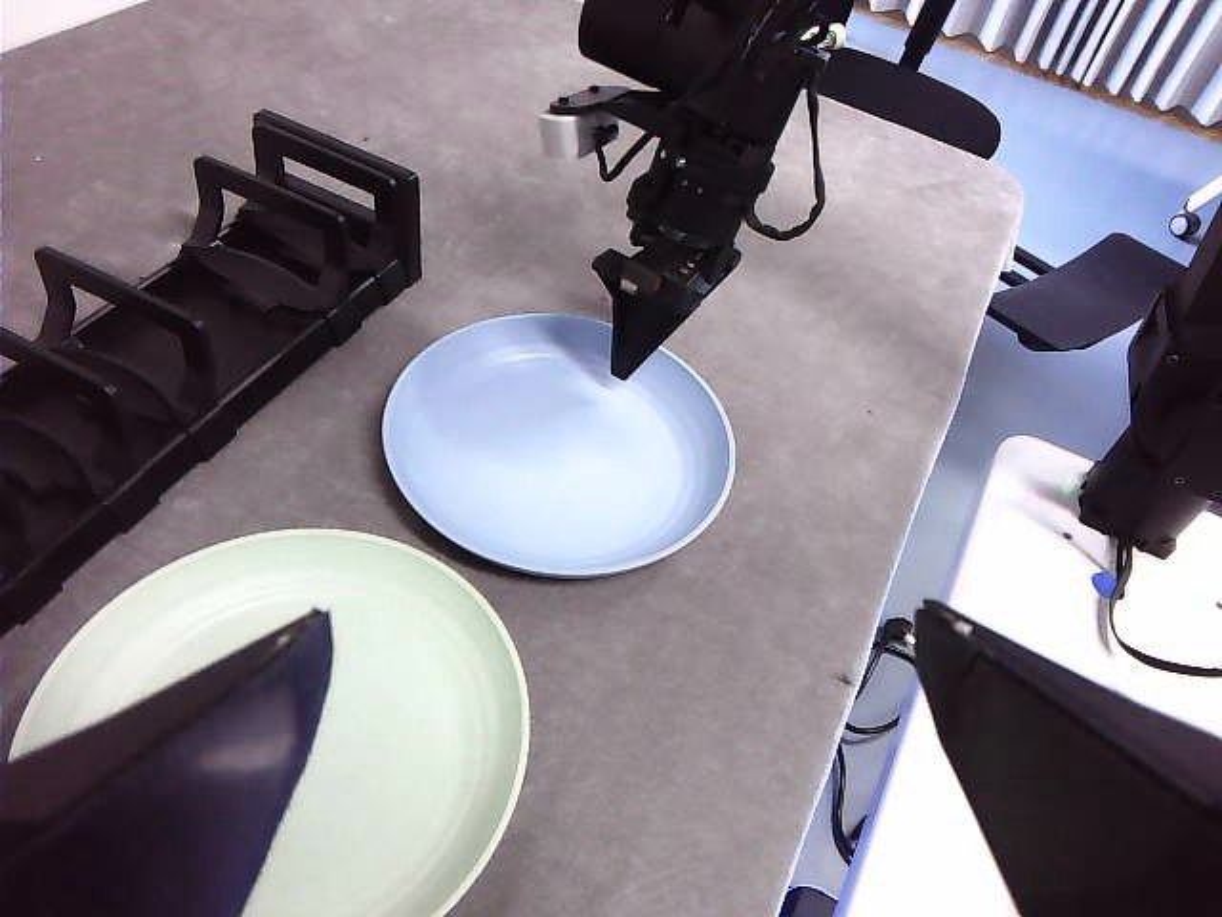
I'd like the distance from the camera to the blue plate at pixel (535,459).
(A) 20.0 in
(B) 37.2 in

A

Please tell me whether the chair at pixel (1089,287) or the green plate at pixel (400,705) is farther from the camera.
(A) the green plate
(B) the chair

B

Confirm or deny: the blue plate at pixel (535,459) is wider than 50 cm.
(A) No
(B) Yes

A

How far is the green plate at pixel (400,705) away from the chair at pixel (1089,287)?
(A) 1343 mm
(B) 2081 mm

A

